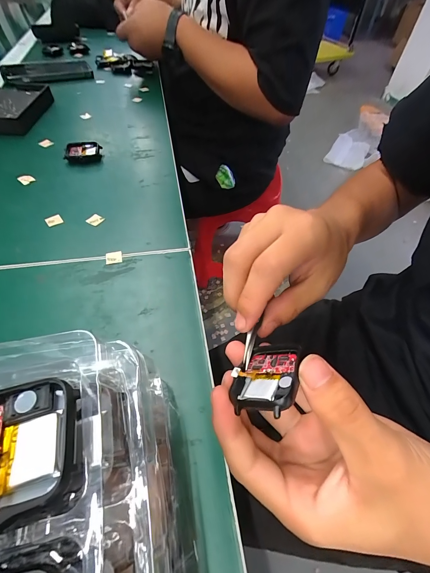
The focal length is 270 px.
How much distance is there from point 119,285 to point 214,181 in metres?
0.511

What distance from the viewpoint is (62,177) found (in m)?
0.352

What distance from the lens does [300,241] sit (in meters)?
0.168

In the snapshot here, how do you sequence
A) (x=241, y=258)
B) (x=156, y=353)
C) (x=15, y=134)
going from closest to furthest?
(x=241, y=258) → (x=156, y=353) → (x=15, y=134)

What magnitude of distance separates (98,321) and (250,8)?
1.677 feet

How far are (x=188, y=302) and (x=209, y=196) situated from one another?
51.7cm

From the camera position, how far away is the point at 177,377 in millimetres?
200

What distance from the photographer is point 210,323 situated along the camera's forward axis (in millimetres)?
1031

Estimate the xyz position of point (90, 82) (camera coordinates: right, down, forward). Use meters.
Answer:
(-0.242, -0.396, 0.527)

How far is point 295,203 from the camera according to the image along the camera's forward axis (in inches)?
73.63

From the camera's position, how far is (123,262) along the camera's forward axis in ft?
0.862

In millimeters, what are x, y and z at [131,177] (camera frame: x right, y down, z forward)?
(-116, -152, 377)

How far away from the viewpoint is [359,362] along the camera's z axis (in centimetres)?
32.3

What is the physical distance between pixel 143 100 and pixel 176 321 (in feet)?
1.580

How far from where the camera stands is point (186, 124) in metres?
0.624

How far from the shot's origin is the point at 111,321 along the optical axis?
8.85 inches

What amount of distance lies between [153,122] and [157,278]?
1.108 ft

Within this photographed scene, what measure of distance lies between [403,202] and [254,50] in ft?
1.108

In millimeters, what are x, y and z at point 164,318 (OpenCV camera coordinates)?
(-43, 27, 229)

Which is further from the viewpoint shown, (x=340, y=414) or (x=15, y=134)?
(x=15, y=134)

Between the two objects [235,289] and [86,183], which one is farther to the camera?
[86,183]

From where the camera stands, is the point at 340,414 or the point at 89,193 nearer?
the point at 340,414

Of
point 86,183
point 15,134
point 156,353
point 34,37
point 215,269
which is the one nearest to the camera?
point 156,353
